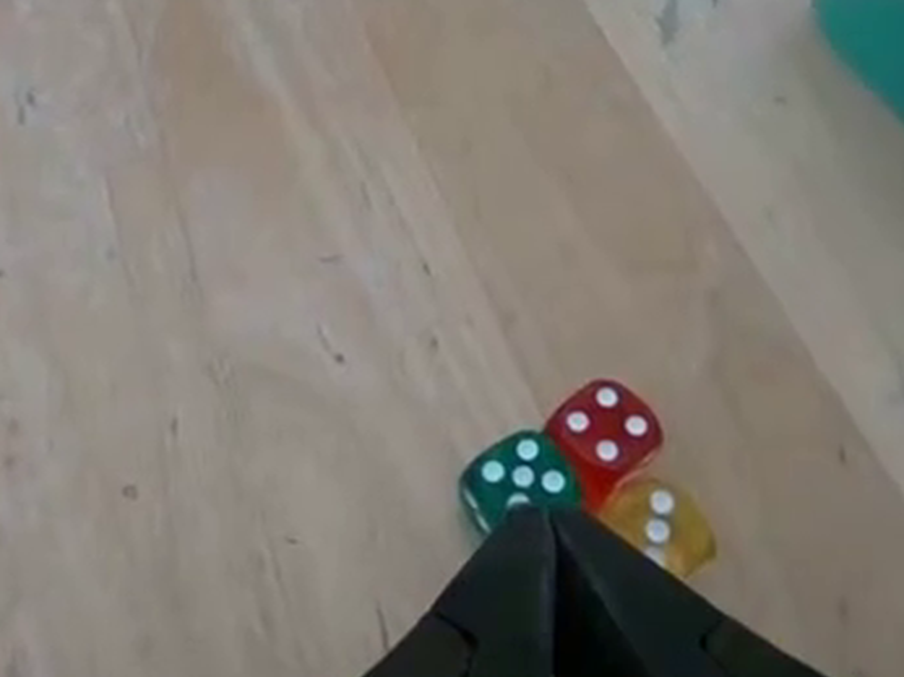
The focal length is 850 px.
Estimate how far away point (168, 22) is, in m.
0.16
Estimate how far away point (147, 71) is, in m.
0.16
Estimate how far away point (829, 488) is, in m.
0.13
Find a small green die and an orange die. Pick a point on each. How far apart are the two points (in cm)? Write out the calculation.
Small green die: pixel (517, 475), depth: about 11.2 cm
Orange die: pixel (649, 511), depth: about 11.4 cm
Gap across the image: about 1.9 cm
Depth gap = 11.4 - 11.2 = 0.2 cm
Straight-line distance = sqrt(gap across the image^2 + depth gap^2) = sqrt(1.9^2 + 0.2^2) = 1.9 cm
